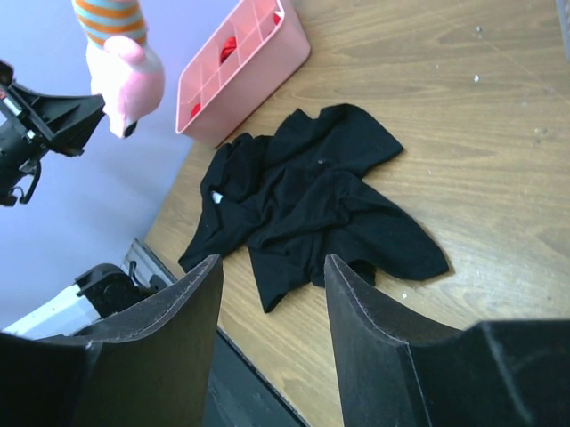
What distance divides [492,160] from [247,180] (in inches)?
12.83

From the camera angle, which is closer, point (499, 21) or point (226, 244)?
point (499, 21)

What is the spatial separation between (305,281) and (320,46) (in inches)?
16.54

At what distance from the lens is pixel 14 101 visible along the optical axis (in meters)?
0.42

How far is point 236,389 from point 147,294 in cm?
24.7

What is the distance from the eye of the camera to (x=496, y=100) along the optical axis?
0.35 metres

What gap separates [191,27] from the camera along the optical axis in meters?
0.82

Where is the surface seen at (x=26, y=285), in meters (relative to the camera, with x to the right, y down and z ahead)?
(-0.562, 0.150, 0.743)

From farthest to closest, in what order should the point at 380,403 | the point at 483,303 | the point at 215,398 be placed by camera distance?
the point at 215,398 > the point at 483,303 > the point at 380,403

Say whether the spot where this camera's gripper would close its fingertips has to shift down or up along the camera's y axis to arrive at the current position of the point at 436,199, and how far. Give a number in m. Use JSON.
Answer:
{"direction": "up", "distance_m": 0.035}

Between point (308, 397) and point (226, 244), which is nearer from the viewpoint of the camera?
point (308, 397)

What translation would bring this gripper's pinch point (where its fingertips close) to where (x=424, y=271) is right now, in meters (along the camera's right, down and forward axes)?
(0.134, 0.033, 0.176)

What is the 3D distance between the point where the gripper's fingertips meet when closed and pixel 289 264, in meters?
0.28

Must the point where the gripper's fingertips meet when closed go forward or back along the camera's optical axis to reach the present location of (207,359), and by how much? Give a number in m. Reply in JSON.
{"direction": "back", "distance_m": 0.030}

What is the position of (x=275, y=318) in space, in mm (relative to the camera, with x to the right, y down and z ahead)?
(-15, 132, 444)

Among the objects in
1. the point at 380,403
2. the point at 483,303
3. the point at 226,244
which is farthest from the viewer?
the point at 226,244

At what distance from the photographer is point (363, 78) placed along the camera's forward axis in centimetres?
49.7

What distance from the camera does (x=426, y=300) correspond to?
0.32 m

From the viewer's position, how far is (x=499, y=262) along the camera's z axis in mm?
292

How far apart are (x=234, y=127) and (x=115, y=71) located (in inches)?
12.49

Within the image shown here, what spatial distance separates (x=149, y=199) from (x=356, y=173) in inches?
23.80

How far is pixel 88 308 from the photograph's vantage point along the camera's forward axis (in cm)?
52.7

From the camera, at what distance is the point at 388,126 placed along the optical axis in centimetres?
43.1

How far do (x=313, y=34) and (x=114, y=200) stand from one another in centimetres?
56.6

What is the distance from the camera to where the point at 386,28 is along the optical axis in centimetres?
50.4

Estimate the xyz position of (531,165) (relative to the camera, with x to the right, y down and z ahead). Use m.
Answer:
(0.213, -0.043, 0.302)

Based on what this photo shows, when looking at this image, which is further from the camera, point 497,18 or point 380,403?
point 497,18
